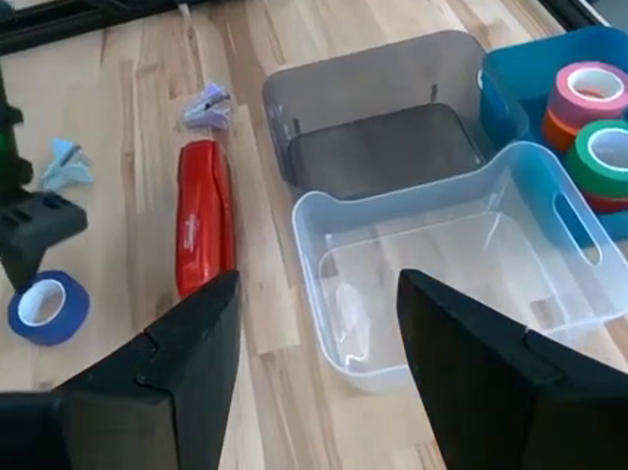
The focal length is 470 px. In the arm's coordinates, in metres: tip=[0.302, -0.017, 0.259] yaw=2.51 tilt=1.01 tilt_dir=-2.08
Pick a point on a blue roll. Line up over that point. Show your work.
Blue roll: pixel (49, 308)
Where the gripper would land: (370, 463)
Offset right in the image ≈ -0.268 m
Offset up in the image ≈ 0.125 m
Image right, in the arm's axes = (cos(yaw), sin(yaw)) = (cos(2.51), sin(2.51)) = (-0.807, 0.590)
Image up, in the arm's axes = (-sin(yaw), cos(yaw)) = (-0.590, -0.807)
Move = offset right × image right + offset up × image up = -0.268 × (-0.807, 0.590) + 0.125 × (-0.590, -0.807) = (0.143, -0.259) m
Target = tip + move = (0.302, -0.017) + (0.143, -0.259) = (0.445, -0.276) m
Length of the move = √(0.143² + (-0.259)²) = 0.296 m
Already lined up (within 0.02 m)? 0.296 ≥ 0.02, so no
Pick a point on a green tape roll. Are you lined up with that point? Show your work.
Green tape roll: pixel (615, 154)
Where the gripper would land: (370, 463)
Offset right in the image ≈ 0.220 m
Offset up in the image ≈ 0.209 m
Image right, in the arm's axes = (cos(yaw), sin(yaw)) = (cos(2.51), sin(2.51)) = (-0.807, 0.590)
Image up, in the arm's axes = (-sin(yaw), cos(yaw)) = (-0.590, -0.807)
Move = offset right × image right + offset up × image up = 0.220 × (-0.807, 0.590) + 0.209 × (-0.590, -0.807) = (-0.301, -0.039) m
Target = tip + move = (0.302, -0.017) + (-0.301, -0.039) = (0.001, -0.056) m
Length of the move = √((-0.301)² + (-0.039)²) = 0.304 m
Lined up (within 0.02 m)? 0.304 ≥ 0.02, so no
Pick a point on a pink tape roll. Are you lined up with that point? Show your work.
Pink tape roll: pixel (592, 95)
Where the gripper would land: (370, 463)
Offset right in the image ≈ 0.228 m
Offset up in the image ≈ 0.278 m
Image right, in the arm's axes = (cos(yaw), sin(yaw)) = (cos(2.51), sin(2.51)) = (-0.807, 0.590)
Image up, in the arm's axes = (-sin(yaw), cos(yaw)) = (-0.590, -0.807)
Move = offset right × image right + offset up × image up = 0.228 × (-0.807, 0.590) + 0.278 × (-0.590, -0.807) = (-0.348, -0.090) m
Target = tip + move = (0.302, -0.017) + (-0.348, -0.090) = (-0.046, -0.107) m
Length of the move = √((-0.348)² + (-0.090)²) = 0.359 m
Lined up (within 0.02 m)? 0.359 ≥ 0.02, so no
